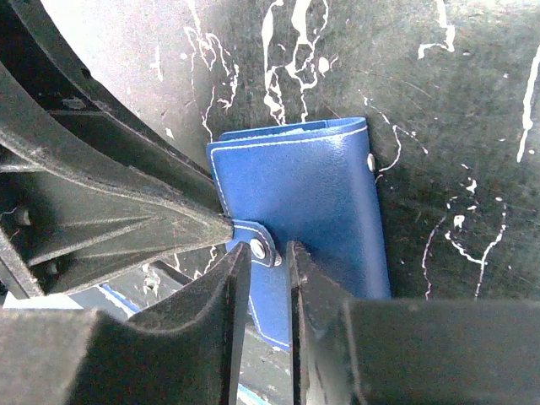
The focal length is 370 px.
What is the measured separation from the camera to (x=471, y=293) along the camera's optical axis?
13.2 centimetres

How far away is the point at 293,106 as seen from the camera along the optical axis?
0.479 feet

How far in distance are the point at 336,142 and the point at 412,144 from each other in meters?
0.03

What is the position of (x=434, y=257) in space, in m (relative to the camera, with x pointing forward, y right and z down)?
(0.135, 0.062, 0.021)

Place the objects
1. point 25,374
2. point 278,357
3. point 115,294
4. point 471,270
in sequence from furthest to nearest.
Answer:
point 115,294 > point 278,357 > point 471,270 > point 25,374

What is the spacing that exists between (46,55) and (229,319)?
0.10 m

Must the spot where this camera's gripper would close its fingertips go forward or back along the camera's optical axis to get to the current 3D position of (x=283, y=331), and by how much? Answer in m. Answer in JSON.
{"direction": "forward", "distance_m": 0.026}

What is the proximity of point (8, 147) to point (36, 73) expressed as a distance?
0.04 metres

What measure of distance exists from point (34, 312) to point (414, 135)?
0.12m

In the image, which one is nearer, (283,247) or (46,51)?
(46,51)

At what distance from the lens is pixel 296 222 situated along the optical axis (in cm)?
14.4

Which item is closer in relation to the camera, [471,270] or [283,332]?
[471,270]

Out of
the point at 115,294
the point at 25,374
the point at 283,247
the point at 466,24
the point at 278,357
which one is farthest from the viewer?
the point at 115,294

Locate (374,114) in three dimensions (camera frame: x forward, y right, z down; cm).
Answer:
(12.8, 3.7, -3.1)

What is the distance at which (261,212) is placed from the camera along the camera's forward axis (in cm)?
15.3

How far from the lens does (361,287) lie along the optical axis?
0.461 ft

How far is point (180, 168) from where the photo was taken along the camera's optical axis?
0.532 feet

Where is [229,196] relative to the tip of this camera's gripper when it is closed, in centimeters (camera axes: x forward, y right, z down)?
(1.2, -1.6, -2.2)

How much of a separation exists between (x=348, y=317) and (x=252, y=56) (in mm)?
132

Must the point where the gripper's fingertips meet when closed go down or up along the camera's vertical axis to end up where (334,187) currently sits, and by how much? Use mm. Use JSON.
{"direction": "up", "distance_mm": 24}

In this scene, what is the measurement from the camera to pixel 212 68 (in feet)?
0.54

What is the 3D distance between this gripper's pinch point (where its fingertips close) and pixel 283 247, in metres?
0.008

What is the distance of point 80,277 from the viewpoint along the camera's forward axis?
149 millimetres

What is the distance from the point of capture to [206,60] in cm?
16.3

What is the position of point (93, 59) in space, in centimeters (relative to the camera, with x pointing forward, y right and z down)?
(21.1, -10.0, -8.1)

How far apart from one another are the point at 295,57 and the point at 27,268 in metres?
0.12

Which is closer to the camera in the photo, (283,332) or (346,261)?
(346,261)
